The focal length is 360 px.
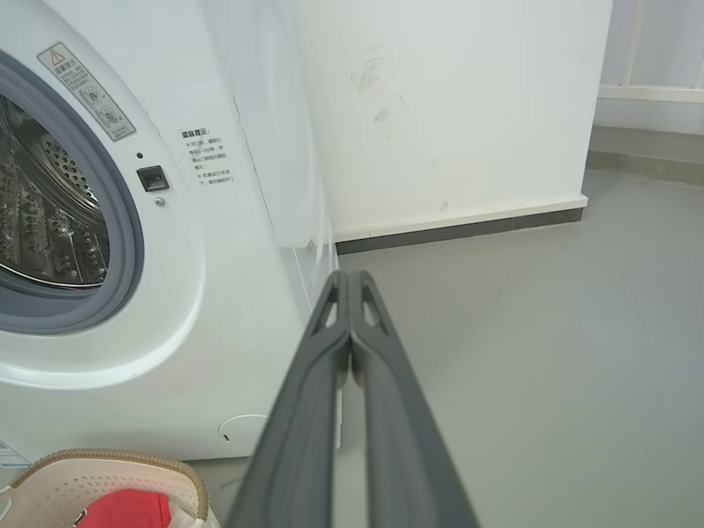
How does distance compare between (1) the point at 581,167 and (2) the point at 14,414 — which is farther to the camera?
(1) the point at 581,167

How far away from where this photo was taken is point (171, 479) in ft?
1.52

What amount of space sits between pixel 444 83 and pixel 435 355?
0.62m

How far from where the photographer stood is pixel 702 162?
1096 millimetres

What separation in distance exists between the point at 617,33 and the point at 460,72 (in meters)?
0.80

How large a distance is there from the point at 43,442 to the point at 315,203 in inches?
23.40

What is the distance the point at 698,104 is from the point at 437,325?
131.6 cm

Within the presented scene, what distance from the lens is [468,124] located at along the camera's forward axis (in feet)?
2.94

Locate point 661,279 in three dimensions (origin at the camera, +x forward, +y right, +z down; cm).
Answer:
(80.1, 68.8, 3.3)

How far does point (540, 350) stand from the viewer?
69.8 cm

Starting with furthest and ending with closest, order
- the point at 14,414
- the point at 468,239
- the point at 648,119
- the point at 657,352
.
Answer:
the point at 648,119
the point at 468,239
the point at 657,352
the point at 14,414

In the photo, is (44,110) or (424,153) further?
(424,153)

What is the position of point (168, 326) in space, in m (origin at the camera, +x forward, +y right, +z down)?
(0.437, -0.224, 0.076)

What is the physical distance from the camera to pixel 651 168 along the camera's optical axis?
3.900ft

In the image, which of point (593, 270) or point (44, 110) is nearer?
point (44, 110)

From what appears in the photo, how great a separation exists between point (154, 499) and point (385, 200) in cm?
81.2

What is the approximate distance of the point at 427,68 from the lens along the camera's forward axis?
830 mm

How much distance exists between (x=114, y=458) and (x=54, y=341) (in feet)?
0.58

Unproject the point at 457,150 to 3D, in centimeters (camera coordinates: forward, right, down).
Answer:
(93.0, 27.0, -29.1)

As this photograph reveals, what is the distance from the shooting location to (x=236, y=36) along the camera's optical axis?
0.31 meters

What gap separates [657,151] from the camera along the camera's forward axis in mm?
1214

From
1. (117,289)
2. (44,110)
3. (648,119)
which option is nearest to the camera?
(44,110)

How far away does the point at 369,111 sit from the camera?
882 mm
